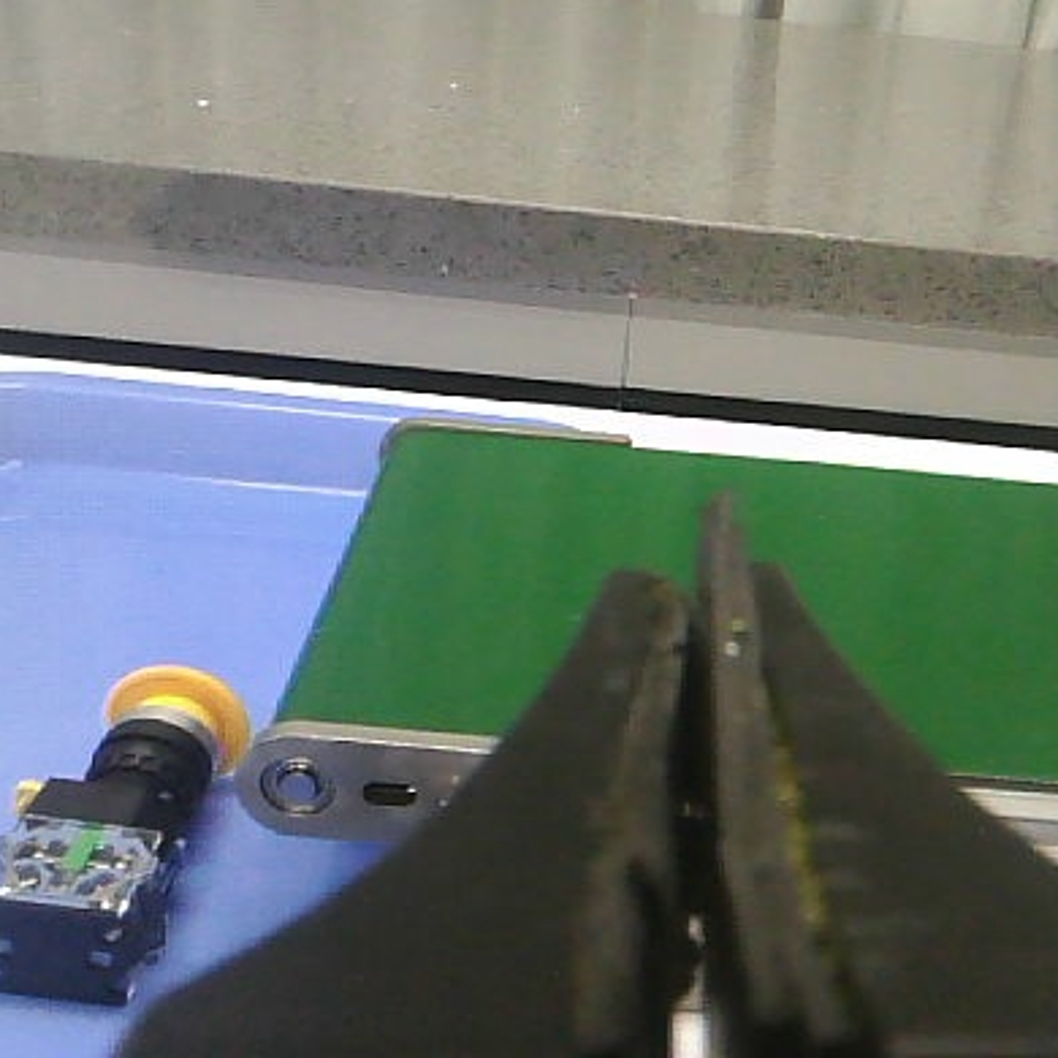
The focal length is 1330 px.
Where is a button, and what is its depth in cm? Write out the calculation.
Position in the image: (104, 823)
Edges: (18, 797), (178, 864)
Apparent size = sqrt((178 - 18)^2 + (864 - 797)^2) = 173 px
Physical size ≈ 4.2 cm
Depth = focal length * physical size / apparent size = 1330 * 4.2 / 173 = 32.3 cm
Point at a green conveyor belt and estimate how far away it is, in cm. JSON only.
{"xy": [961, 611], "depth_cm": 36.3}
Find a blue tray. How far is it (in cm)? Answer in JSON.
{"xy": [12, 571], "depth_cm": 44.6}
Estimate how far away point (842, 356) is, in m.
0.600
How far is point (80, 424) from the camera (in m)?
0.504
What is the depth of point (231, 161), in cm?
57.7
